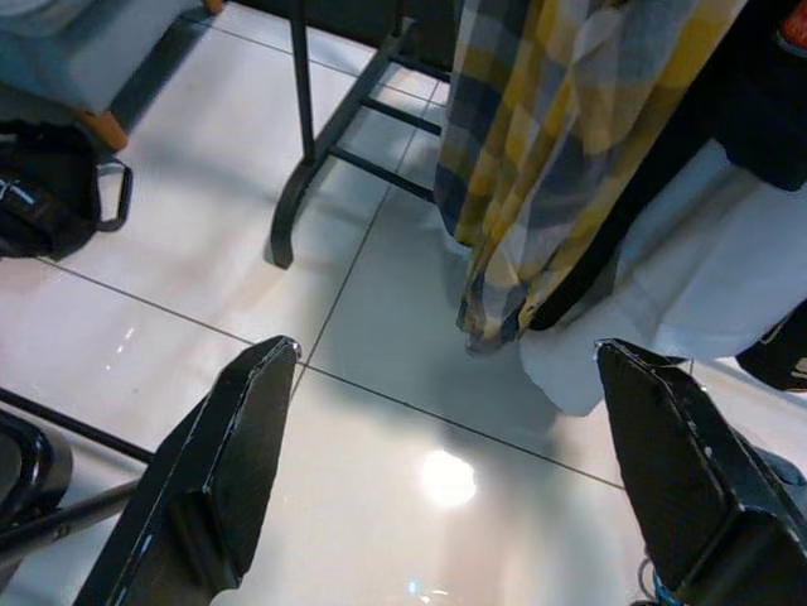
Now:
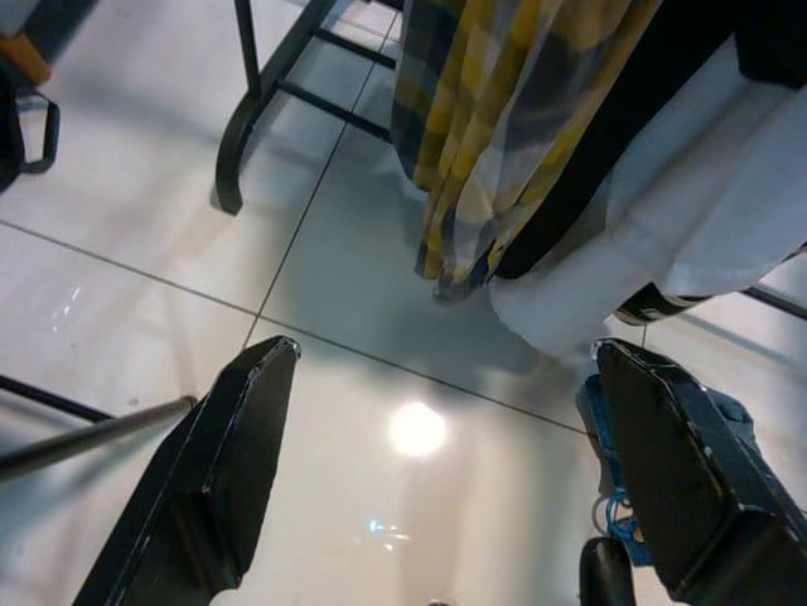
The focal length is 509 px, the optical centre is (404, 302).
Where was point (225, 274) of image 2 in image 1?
[275, 325]
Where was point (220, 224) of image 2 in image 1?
[272, 277]
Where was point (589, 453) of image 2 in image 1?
[628, 512]
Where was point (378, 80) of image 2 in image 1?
[422, 143]
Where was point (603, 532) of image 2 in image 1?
[650, 596]
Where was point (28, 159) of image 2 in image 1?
[104, 218]
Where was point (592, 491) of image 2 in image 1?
[637, 552]
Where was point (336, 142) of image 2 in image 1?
[381, 200]
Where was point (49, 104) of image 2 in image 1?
[125, 169]
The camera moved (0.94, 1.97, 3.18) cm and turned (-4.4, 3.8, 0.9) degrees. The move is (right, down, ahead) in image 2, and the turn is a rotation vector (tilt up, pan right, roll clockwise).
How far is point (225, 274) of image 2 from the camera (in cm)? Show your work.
In image 1: (275, 325)
Lens distortion: small
Corrected for the turn = (275, 325) rotated by (4.4, -3.8, -0.9) degrees = (239, 288)
Shift in x = 239 − 225 = 14 px
Pixels from centre = 239 − 404 = -165 px
Depth = (focal length × move right − pixels from centre × move ahead) ÷ shift = (509 × 0.94 − (-165) × 3.18) ÷ 14 = (478.46 − (-524.7)) ÷ 14 = 1003.16 ÷ 14 = 71.7 cm
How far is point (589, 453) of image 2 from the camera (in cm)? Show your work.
In image 1: (628, 512)
Lens distortion: small
Corrected for the turn = (628, 512) rotated by (4.4, -3.8, -0.9) degrees = (586, 460)
Shift in y = 460 − 453 = 7 px, too small to triangulate
Depth ≈ 72.2 cm
